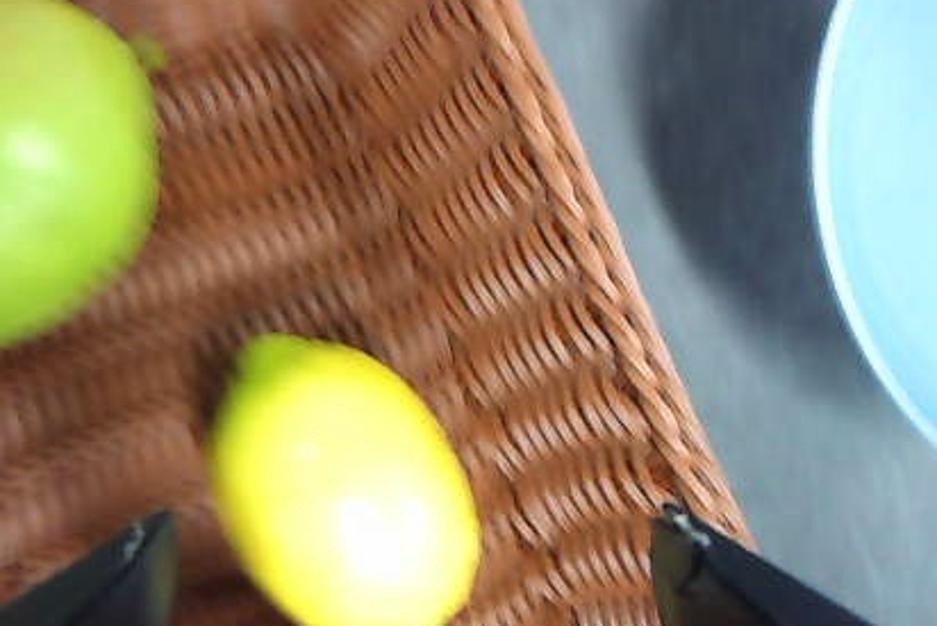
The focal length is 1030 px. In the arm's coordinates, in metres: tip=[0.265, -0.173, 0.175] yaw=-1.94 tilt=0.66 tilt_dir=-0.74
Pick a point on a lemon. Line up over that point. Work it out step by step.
Lemon: at (344, 490)
Spot straight below the gripper: (289, 568)
Offset right in the picture ≈ 0.012 m
Offset up in the picture ≈ 0.017 m
Picture right, in the arm's axes = (cos(yaw), sin(yaw)) = (cos(-1.94), sin(-1.94)) = (-0.361, -0.933)
Picture up, in the arm's axes = (-sin(yaw), cos(yaw)) = (0.933, -0.361)
Move = offset right · picture right + offset up · picture up = 0.012 · (-0.361, -0.933) + 0.017 · (0.933, -0.361) = (0.012, -0.017) m
New position = tip + move = (0.265, -0.173) + (0.012, -0.017) = (0.277, -0.190) m
Length of the move = √(0.012² + (-0.017)²) = 0.021 m
Already lined up (within 0.02 m)? 0.021 ≥ 0.02, so no
